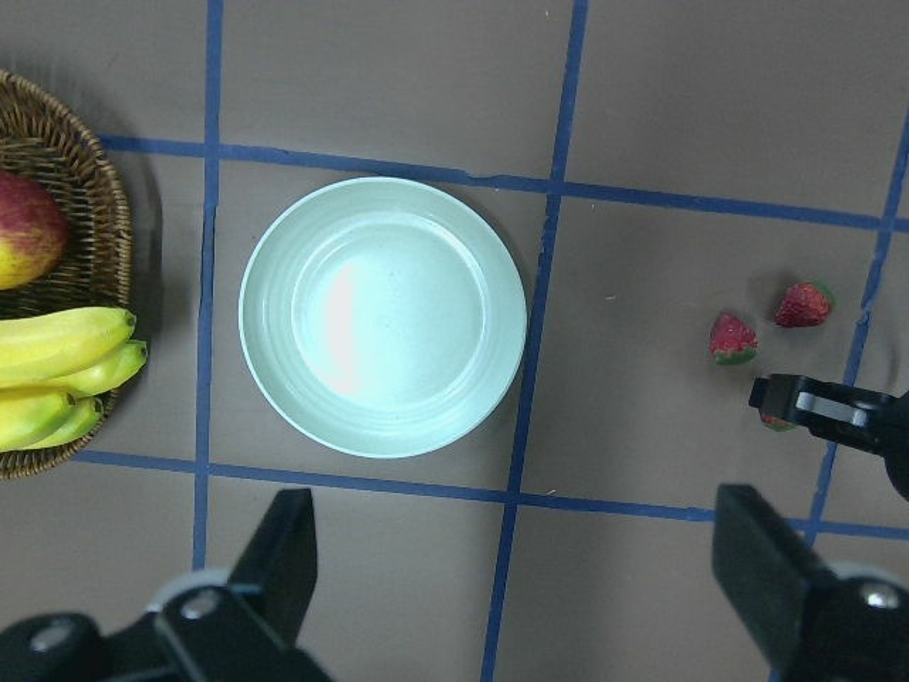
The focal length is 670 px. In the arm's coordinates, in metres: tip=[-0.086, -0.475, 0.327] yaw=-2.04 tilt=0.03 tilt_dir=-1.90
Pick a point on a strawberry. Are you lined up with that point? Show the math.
Strawberry: pixel (806, 306)
Spot straight below the gripper: (478, 304)
Gap right in the image ≈ 0.224 m
Gap up in the image ≈ -0.003 m
Image right, in the arm's axes = (cos(yaw), sin(yaw)) = (cos(-2.04), sin(-2.04)) = (-0.452, -0.892)
Image up, in the arm's axes = (-sin(yaw), cos(yaw)) = (0.892, -0.452)
Move = gap right × image right + gap up × image up = 0.224 × (-0.452, -0.892) + (-0.003) × (0.892, -0.452) = (-0.104, -0.198) m
Goal = tip + move = (-0.086, -0.475) + (-0.104, -0.198) = (-0.190, -0.673) m
Distance to move = √((-0.104)² + (-0.198)²) = 0.224 m
Lined up (within 0.02 m)? 0.224 ≥ 0.02, so no
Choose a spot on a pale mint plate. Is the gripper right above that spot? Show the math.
Pale mint plate: pixel (384, 311)
Spot straight below the gripper: (478, 304)
Gap right in the image ≈ -0.067 m
Gap up in the image ≈ -0.005 m
Image right, in the arm's axes = (cos(yaw), sin(yaw)) = (cos(-2.04), sin(-2.04)) = (-0.452, -0.892)
Image up, in the arm's axes = (-sin(yaw), cos(yaw)) = (0.892, -0.452)
Move = gap right × image right + gap up × image up = -0.067 × (-0.452, -0.892) + (-0.005) × (0.892, -0.452) = (0.026, 0.062) m
Goal = tip + move = (-0.086, -0.475) + (0.026, 0.062) = (-0.060, -0.413) m
Distance to move = √(0.026² + 0.062²) = 0.067 m
Lined up (within 0.02 m)? 0.067 ≥ 0.02, so no
